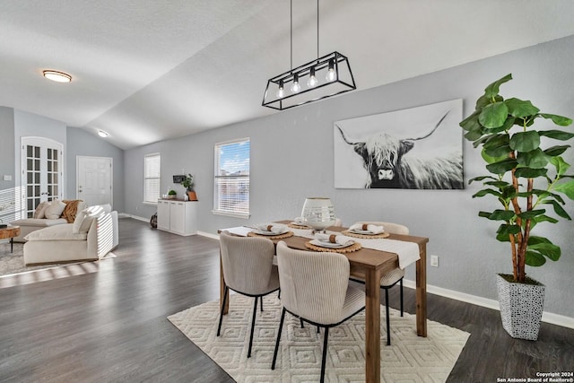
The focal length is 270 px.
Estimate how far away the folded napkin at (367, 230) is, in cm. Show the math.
Edges: (349, 228), (384, 230)
Real size ≈ 30.8 cm
Size in the image = √((384 - 349)² + (230 - 228)²) = 35 px
Depth = focal length · real size / size in the image = 270 · 30.8 / 35 = 237.6 cm
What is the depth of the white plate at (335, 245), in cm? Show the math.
Edges: (309, 243), (354, 243)
Real size ≈ 30.5 cm
Size in the image = 354 - 309 = 45 px
Depth = focal length · real size / size in the image = 270 · 30.5 / 45 = 183.0 cm
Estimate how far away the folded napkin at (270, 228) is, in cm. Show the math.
Edges: (252, 231), (287, 227)
Real size ≈ 31.1 cm
Size in the image = √((287 - 252)² + (231 - 227)²) = 35 px
Depth = focal length · real size / size in the image = 270 · 31.1 / 35 = 239.9 cm
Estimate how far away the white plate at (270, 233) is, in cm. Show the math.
Edges: (251, 231), (288, 232)
Real size ≈ 30.7 cm
Size in the image = √((288 - 251)² + (232 - 231)²) = 37 px
Depth = focal length · real size / size in the image = 270 · 30.7 / 37 = 224.0 cm
